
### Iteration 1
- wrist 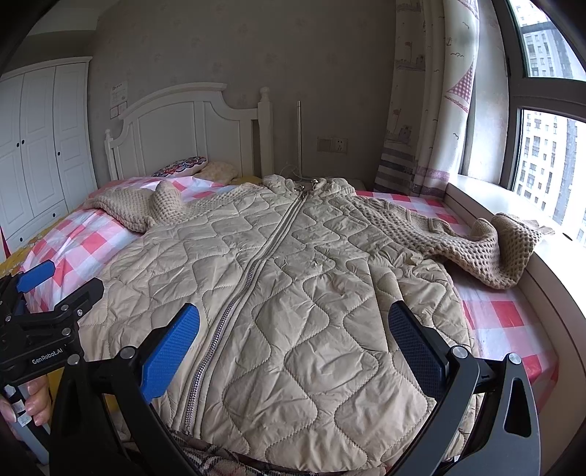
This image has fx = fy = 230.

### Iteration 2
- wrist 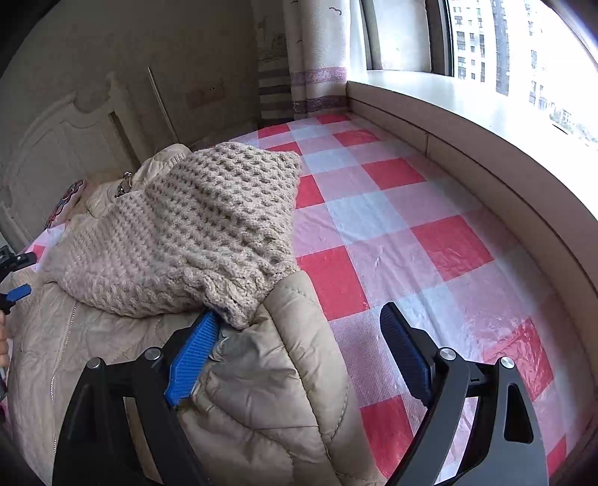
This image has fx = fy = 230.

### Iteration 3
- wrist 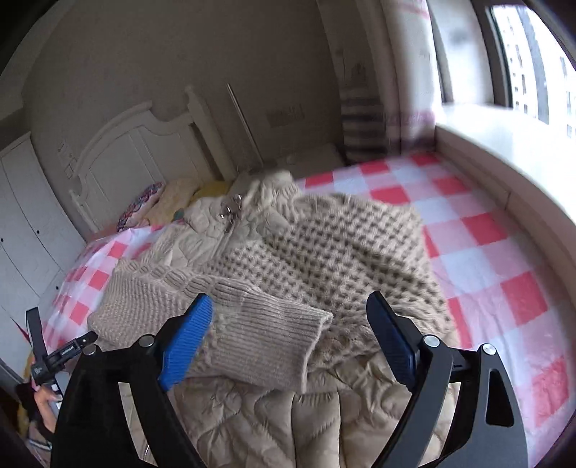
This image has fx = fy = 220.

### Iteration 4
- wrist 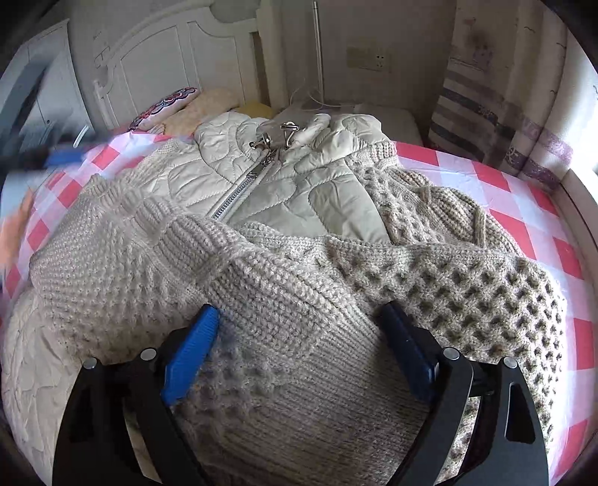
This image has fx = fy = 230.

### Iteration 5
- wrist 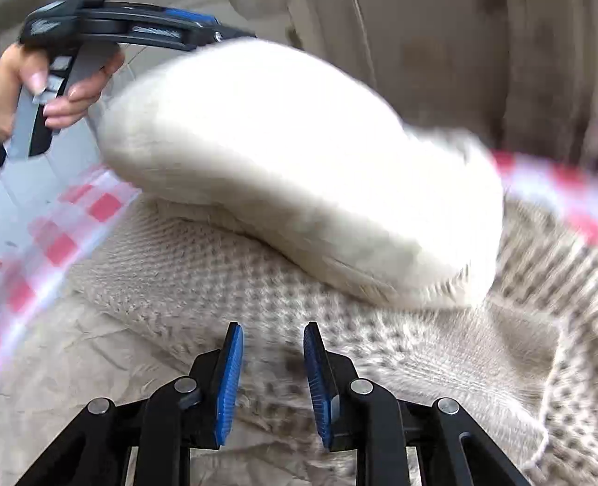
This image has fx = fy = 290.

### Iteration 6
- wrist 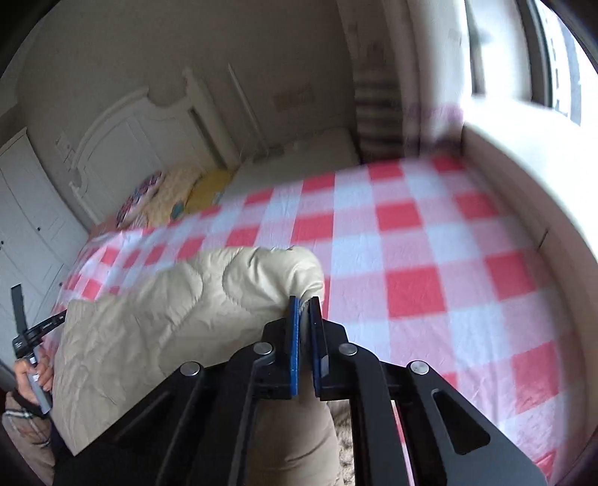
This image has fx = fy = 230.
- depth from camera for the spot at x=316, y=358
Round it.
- 7 cm
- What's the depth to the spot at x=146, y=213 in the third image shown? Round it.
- 92 cm
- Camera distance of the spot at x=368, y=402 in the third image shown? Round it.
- 11 cm
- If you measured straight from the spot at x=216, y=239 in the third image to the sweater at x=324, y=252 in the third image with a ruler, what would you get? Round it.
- 19 cm
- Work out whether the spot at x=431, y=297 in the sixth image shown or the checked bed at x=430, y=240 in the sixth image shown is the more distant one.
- the checked bed at x=430, y=240 in the sixth image shown
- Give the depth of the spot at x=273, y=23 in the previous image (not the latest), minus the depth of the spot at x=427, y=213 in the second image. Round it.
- 61 cm
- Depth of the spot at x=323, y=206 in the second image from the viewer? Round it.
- 21 cm
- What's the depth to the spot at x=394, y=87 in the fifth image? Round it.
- 82 cm
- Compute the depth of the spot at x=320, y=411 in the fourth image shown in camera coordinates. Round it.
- 8 cm
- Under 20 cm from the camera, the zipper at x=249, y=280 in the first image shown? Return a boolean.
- false
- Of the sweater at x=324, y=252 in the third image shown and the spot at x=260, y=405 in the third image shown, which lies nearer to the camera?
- the spot at x=260, y=405 in the third image shown
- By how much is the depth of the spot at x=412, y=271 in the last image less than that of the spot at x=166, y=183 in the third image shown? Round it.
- 89 cm
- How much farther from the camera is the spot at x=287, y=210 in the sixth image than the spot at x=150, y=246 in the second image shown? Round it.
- 20 cm
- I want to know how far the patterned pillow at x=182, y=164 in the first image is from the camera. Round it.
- 105 cm
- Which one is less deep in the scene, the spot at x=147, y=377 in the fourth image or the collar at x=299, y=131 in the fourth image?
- the spot at x=147, y=377 in the fourth image
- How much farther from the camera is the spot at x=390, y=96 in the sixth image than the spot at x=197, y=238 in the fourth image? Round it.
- 39 cm
